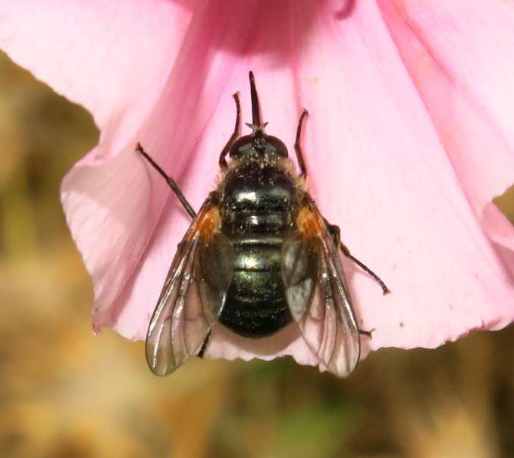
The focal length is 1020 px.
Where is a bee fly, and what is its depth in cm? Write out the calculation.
Pixel: (257, 261)
Edges: (252, 74), (252, 336)
Size in pixels = 336 - 74 = 262 px
True size: about 1.2 cm
Distance from the camera = focal length * true size / size in pixels = 1020 * 1.2 / 262 = 4.7 cm
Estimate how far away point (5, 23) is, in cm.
3.9
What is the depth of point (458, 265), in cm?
4.5
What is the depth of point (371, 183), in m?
0.046
